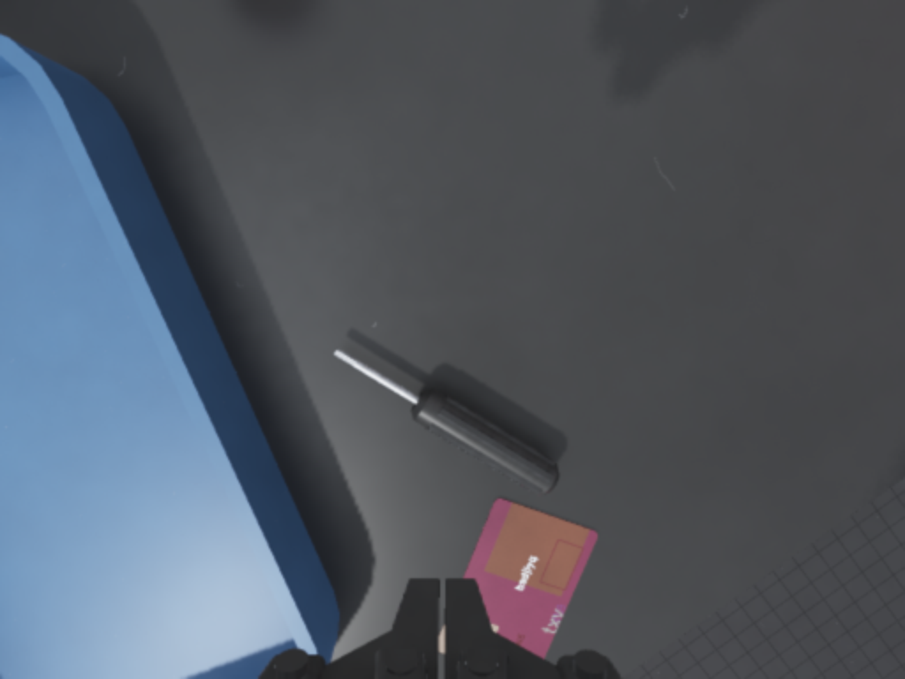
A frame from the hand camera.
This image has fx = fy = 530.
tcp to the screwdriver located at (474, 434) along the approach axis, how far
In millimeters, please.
about 133 mm
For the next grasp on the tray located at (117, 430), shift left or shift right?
left
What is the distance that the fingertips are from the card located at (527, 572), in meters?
about 0.179 m
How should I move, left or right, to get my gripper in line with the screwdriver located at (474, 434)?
right
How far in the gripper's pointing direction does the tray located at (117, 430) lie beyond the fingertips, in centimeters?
about 14.6 cm
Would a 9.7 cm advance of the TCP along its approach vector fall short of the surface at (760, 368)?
yes
